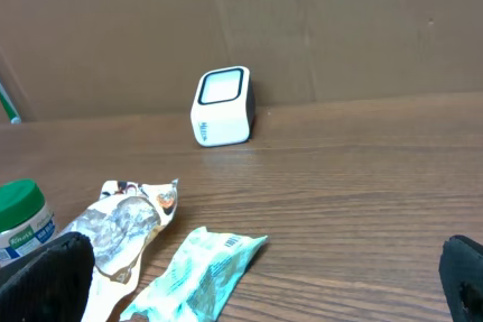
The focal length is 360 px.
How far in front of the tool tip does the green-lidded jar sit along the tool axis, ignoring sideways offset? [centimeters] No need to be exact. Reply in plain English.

About 22 cm along the axis.

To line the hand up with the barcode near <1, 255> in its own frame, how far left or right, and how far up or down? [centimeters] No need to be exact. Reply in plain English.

It's 28 cm left and 22 cm down.

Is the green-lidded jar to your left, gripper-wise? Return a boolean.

True

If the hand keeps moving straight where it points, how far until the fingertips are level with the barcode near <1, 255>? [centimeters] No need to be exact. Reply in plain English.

Approximately 21 cm.

